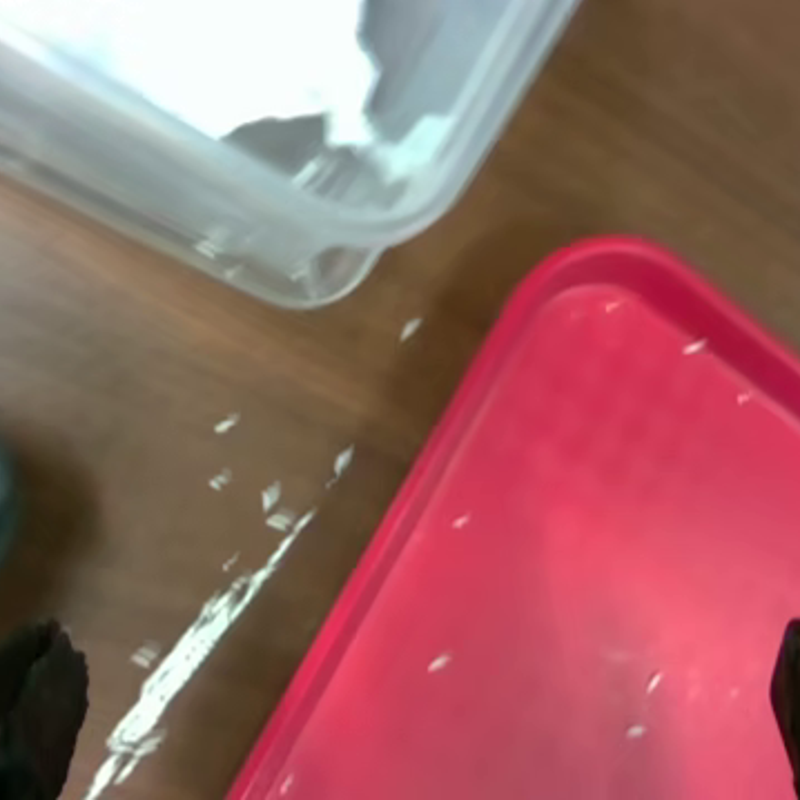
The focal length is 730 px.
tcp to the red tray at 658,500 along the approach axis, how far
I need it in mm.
153 millimeters

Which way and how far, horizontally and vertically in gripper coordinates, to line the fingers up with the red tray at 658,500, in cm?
right 8.5 centimeters / down 7.8 centimeters

